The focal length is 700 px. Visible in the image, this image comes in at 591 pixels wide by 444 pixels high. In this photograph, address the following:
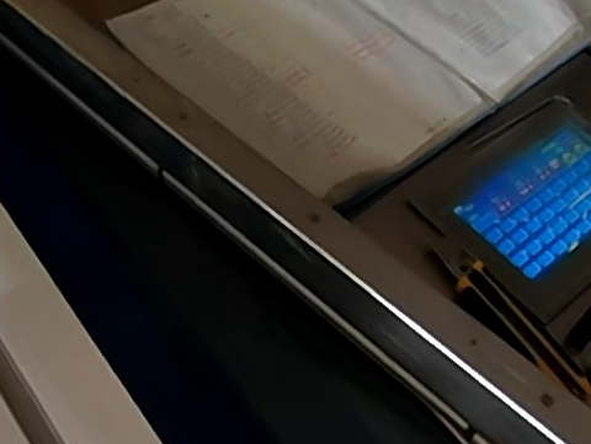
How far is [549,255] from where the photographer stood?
536 millimetres

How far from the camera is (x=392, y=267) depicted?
1.406 feet

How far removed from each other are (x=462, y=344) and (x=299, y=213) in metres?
0.131

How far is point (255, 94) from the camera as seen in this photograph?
0.624 m

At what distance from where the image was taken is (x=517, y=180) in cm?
57.6

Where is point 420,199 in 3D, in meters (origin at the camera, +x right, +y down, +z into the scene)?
(0.102, -0.018, 0.568)

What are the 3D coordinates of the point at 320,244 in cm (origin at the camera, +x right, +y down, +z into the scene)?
(1.6, 1.4, 43.8)

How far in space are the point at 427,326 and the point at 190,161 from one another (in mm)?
202

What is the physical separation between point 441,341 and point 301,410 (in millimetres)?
117

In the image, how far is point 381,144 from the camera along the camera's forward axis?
589 millimetres

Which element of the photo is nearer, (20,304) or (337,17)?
(20,304)

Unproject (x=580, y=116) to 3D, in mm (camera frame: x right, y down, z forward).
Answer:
(260, -97, 621)

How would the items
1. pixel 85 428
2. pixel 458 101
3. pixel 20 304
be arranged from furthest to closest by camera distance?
pixel 458 101, pixel 20 304, pixel 85 428

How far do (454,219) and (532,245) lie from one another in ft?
0.209

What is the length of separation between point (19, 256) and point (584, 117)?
48.8cm

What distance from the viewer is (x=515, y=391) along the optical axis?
1.255 feet

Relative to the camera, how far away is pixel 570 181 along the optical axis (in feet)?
1.898

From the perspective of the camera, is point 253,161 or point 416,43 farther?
point 416,43

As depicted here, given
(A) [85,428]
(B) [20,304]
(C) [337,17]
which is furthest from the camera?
(C) [337,17]

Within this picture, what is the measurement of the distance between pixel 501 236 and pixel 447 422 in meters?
0.161

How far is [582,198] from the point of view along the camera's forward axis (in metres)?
0.567

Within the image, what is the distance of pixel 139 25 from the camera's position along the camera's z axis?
2.212ft
